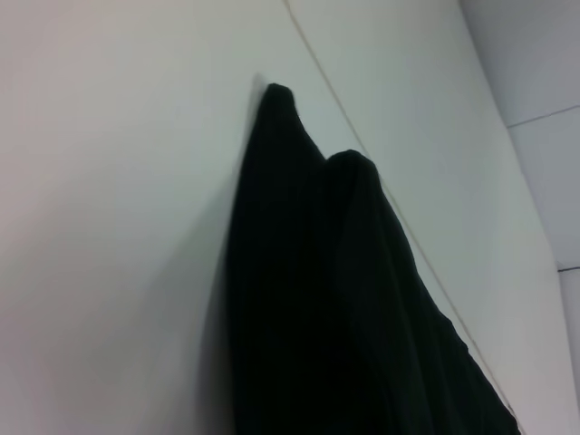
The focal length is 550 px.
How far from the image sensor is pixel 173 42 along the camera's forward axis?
21.1 centimetres

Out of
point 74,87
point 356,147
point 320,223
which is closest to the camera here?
point 74,87

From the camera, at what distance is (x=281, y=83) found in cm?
28.0

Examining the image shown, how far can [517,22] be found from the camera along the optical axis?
83.4cm

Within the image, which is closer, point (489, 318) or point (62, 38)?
point (62, 38)

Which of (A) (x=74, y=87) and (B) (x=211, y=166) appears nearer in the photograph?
(A) (x=74, y=87)

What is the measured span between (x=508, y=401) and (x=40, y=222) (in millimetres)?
516

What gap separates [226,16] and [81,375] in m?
0.170

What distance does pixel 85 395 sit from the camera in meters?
0.144

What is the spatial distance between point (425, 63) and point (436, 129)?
7.1cm

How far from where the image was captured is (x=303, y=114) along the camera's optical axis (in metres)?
0.294

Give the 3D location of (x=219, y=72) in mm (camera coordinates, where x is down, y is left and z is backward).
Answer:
(-63, 27, -234)

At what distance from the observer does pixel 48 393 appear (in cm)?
13.6

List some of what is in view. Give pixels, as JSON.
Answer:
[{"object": "black shirt", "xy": [335, 300]}]

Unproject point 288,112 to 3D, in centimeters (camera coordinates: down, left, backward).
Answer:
(-5.3, -0.2, -26.8)

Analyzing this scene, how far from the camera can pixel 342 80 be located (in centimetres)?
35.2

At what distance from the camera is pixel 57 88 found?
159mm
